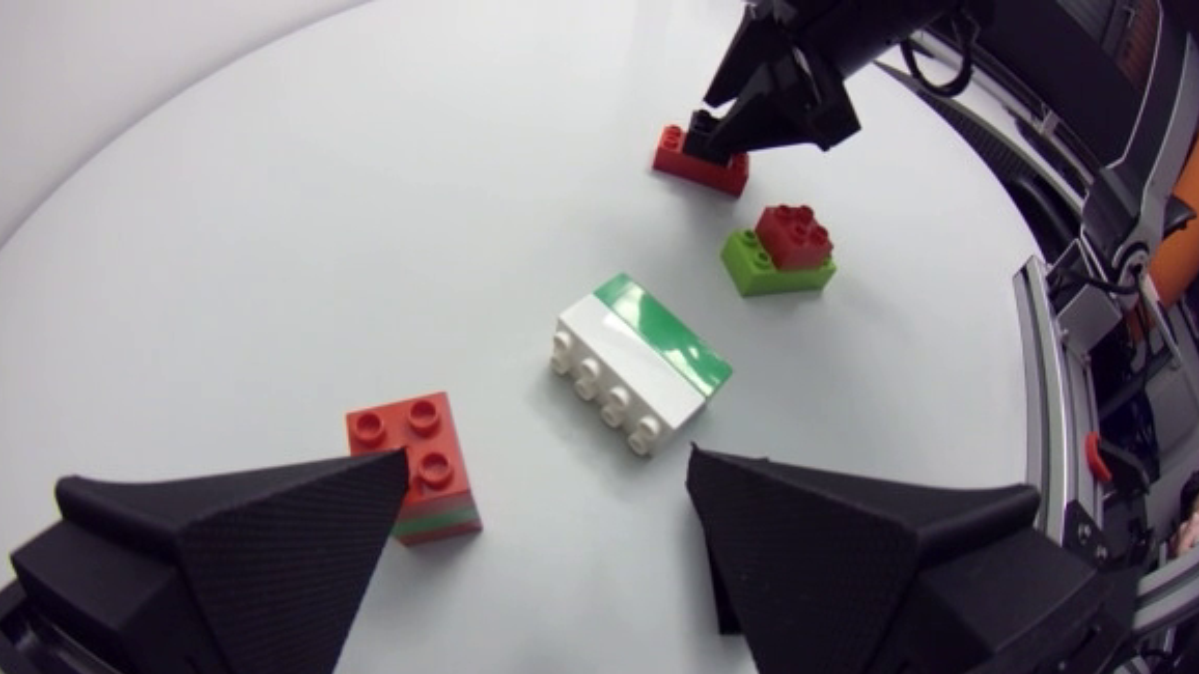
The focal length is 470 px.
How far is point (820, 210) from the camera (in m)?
0.292
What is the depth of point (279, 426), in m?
0.182
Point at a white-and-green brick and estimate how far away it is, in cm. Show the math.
Pixel: (642, 366)
Edge pixels: (577, 304), (691, 418)
Size in the image = sqrt((691 - 577)^2 + (418 - 304)^2) = 161 px
Physical size ≈ 6.3 cm
Distance from the camera = focal length * physical size / size in the image = 470 * 6.3 / 161 = 18.4 cm
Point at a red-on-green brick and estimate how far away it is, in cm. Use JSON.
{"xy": [417, 463], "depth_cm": 11.9}
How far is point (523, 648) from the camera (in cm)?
14.2
